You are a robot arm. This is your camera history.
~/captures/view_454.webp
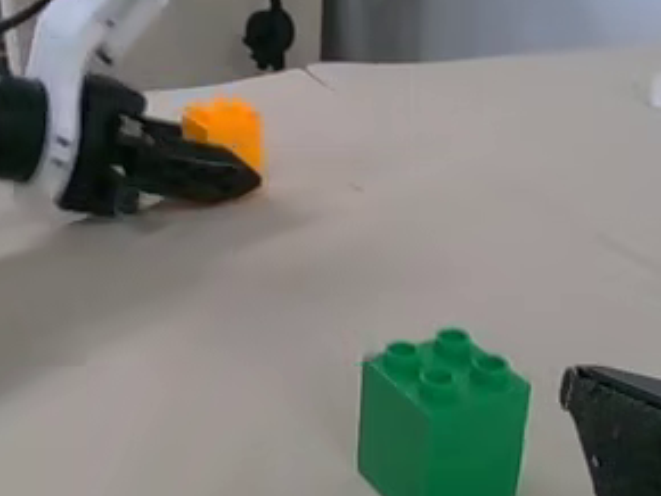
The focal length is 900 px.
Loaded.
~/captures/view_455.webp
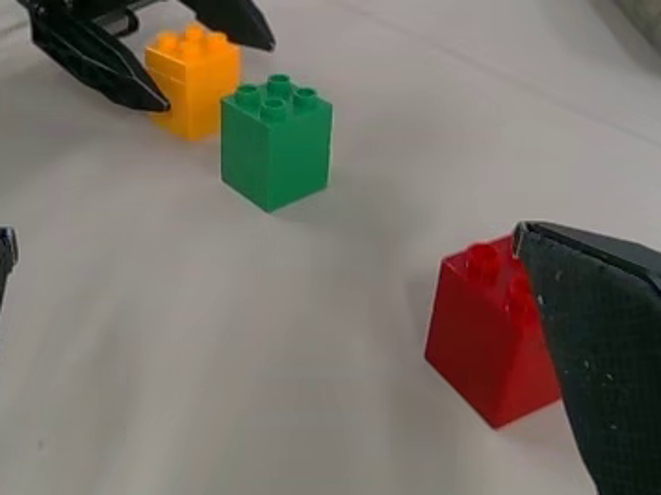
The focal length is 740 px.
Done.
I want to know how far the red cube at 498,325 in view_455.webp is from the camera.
0.196 m
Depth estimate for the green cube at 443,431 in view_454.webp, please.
0.227 m
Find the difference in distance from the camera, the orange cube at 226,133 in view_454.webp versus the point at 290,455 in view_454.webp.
0.204 m
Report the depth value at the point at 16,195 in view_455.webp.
0.284 m
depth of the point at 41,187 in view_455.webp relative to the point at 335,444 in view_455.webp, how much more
0.088 m
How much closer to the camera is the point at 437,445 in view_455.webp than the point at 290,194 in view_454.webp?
0.270 m
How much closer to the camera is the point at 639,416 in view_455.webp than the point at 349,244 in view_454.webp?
0.333 m
